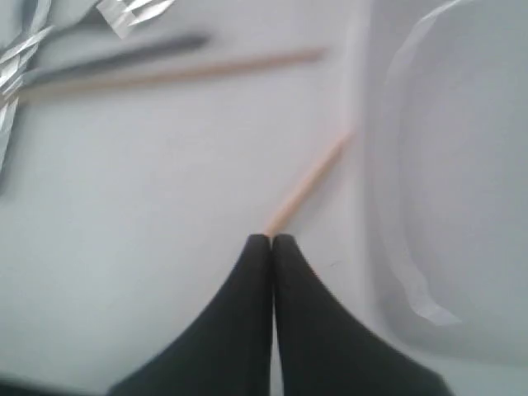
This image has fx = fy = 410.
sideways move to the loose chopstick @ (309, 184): 0.03 m to the right
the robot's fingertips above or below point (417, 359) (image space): above
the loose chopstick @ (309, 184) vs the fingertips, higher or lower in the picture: higher
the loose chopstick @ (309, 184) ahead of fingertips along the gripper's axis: 0.13 m
